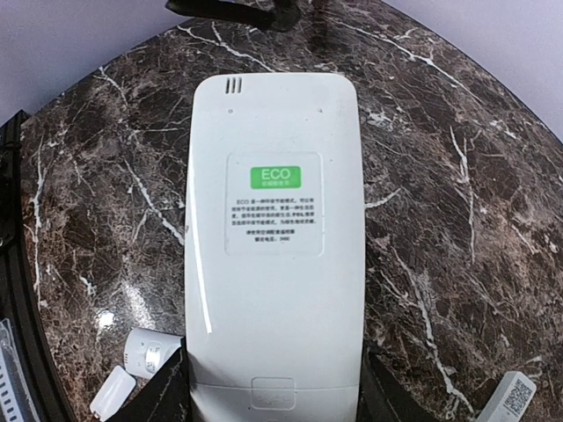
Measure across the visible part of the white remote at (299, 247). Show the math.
Real span ≈ 5.2 cm
Endpoints: (186, 247), (364, 247)
Span in the image = 364 - 186 = 178 px
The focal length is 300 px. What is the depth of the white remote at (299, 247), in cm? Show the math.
Distance from the camera = focal length * real span / span in the image = 300 * 5.2 / 178 = 8.8 cm
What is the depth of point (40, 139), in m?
0.381
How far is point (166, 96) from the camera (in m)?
0.378
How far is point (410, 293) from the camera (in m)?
0.244
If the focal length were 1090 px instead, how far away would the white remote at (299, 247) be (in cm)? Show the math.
Distance from the camera = focal length * real span / span in the image = 1090 * 5.2 / 178 = 31.8 cm
